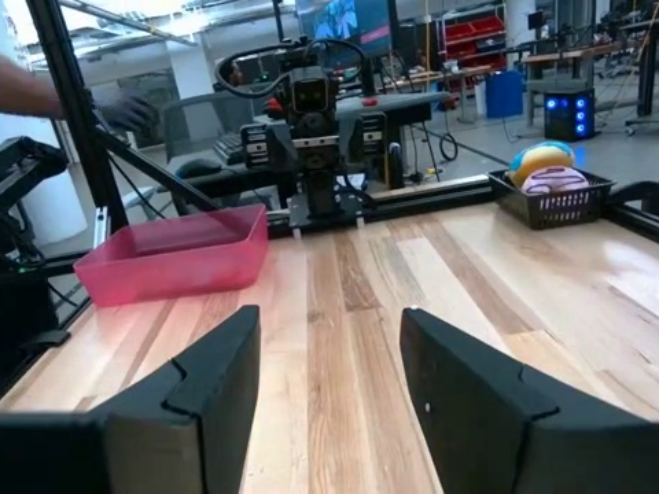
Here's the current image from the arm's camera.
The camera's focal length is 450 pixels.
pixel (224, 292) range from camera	590 mm.
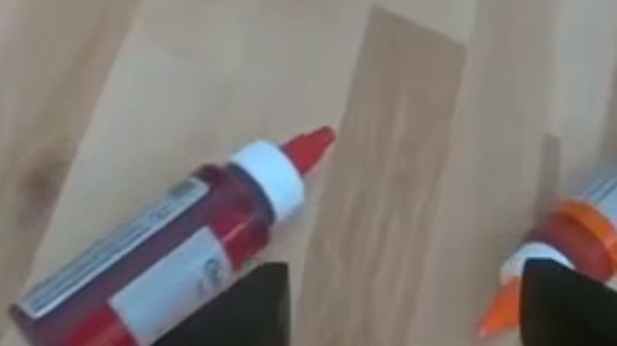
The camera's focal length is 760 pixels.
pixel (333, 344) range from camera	272 mm.
